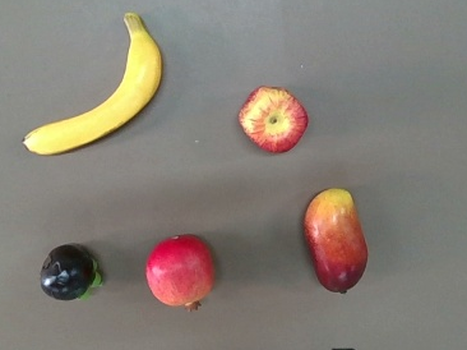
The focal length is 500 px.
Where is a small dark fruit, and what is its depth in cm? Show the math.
Pixel: (69, 272)
Opposite edges: (58, 299), (79, 245)
Apparent size = √((79 − 58)² + (299 − 245)²) = 58 px
Physical size ≈ 6.4 cm
Distance = focal length × physical size ÷ apparent size = 500 × 6.4 ÷ 58 = 55.2 cm
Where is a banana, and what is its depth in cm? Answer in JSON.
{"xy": [123, 106], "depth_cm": 53.1}
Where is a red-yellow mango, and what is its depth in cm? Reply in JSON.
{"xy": [336, 239], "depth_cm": 54.5}
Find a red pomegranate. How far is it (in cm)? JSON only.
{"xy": [180, 271], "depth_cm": 54.0}
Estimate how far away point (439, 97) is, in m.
0.561
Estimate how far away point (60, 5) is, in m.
0.539
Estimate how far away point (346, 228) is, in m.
0.547
